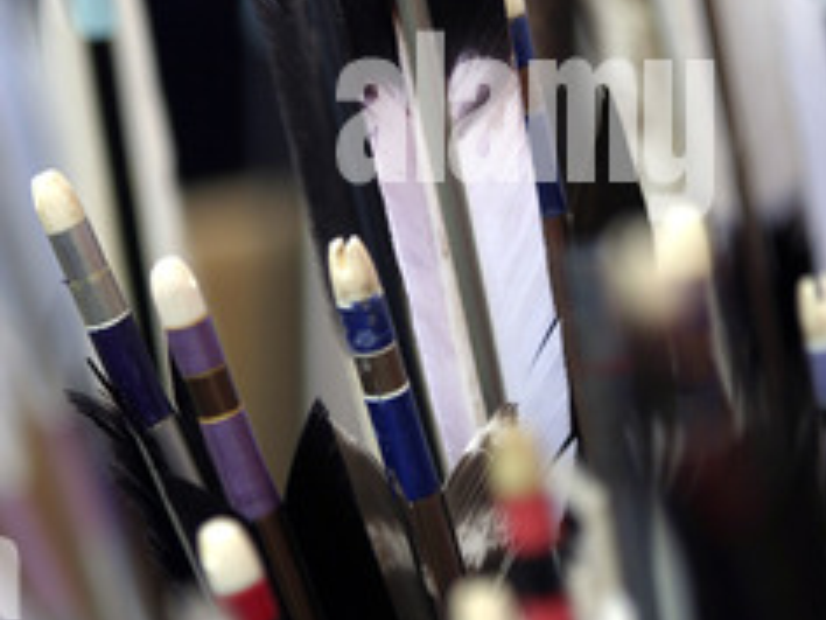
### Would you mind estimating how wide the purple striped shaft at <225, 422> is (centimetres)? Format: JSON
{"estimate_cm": 0.8}

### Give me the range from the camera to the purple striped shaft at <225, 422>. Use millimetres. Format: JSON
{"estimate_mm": 569}

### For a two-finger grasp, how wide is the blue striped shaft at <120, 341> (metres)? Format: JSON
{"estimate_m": 0.008}

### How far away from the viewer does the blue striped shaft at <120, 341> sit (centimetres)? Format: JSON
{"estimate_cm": 57.0}

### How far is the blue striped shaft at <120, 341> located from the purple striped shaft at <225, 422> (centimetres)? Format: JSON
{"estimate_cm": 2.3}

